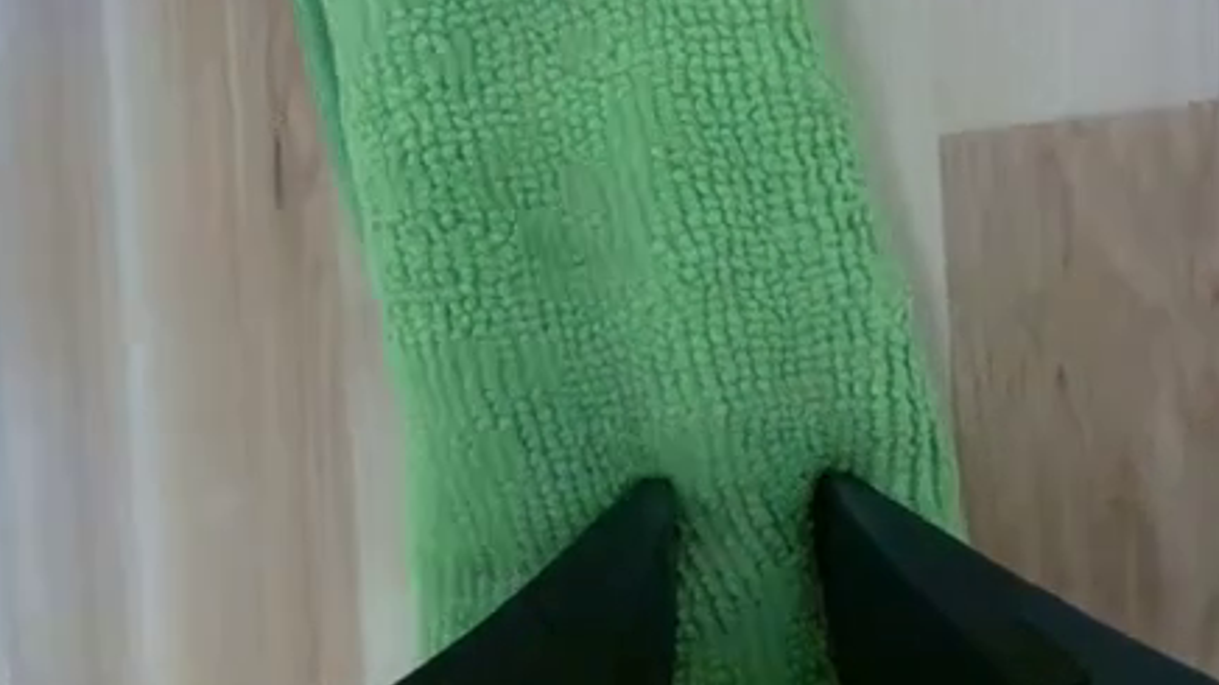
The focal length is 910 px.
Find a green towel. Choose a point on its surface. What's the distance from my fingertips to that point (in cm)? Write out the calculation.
Where the fingertips would meet: pixel (743, 524), depth ≈ 11.0 cm
Green towel: pixel (647, 325), depth ≈ 11.0 cm
Forward = object depth − fingertip depth = 11.0 − 11.0 = 0.0 cm
Right of the fingertips ≈ -1.2 cm
Down from the fingertips ≈ -2.4 cm
Total distance = √(forward² + right² + down²) = √(0.0² + (-1.2)² + (-2.4)²) = 2.7 cm
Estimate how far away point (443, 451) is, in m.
0.11
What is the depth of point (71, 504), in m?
0.15
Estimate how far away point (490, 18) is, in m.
0.11
